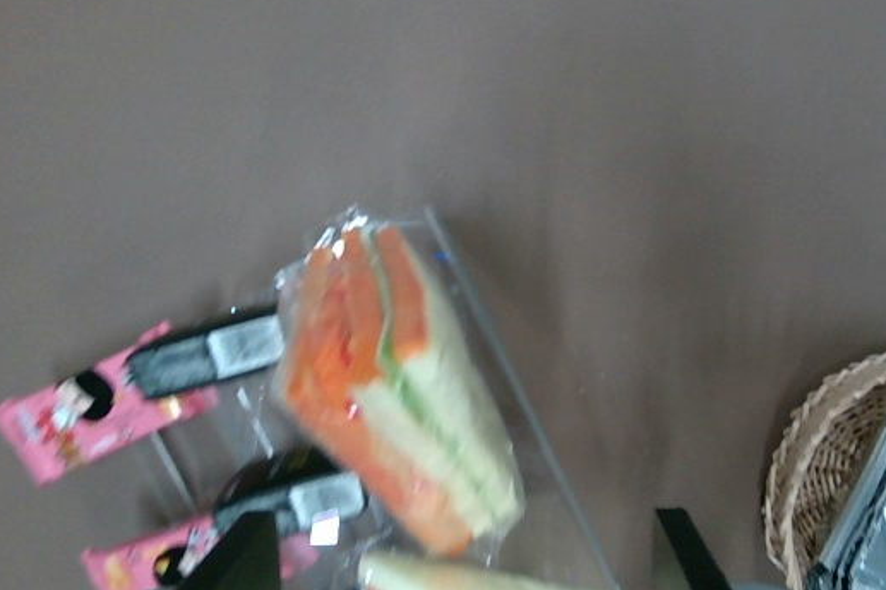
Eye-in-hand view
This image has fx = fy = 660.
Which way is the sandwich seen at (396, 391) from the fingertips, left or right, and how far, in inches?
1.0 in to the left.
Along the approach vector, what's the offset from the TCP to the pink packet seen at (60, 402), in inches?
Around 8.3 in.
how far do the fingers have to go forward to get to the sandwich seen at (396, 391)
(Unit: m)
Around 0.047 m.
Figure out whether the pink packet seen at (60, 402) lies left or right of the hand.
Left.
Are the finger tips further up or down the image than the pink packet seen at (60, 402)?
Down.
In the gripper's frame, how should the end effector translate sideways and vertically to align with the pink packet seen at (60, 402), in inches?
9.8 in to the left / 1.5 in down.
